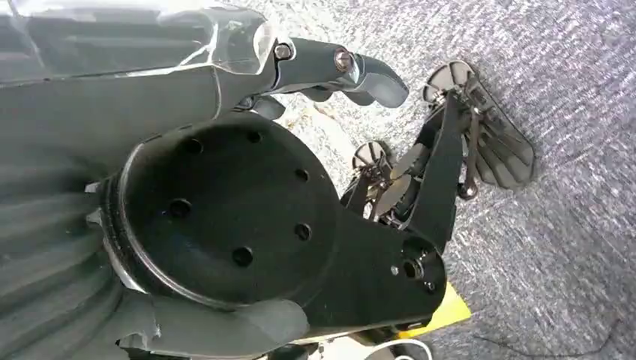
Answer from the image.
Q1. For this image, determine the depth of the spot at pixel column 534, row 142.
A1. 0.532 m.

Q2. What's the distance between the spot at pixel column 571, row 166 and the spot at pixel column 313, row 169?
A2. 0.513 m.

Q3. If you measured straight from the spot at pixel column 454, row 268 to the spot at pixel column 534, row 142 with a ruler, what would you get?
A3. 0.312 m.

Q4. The spot at pixel column 533, row 85 vs the spot at pixel column 259, row 195, which is nearer the lens?
A4. The spot at pixel column 259, row 195.

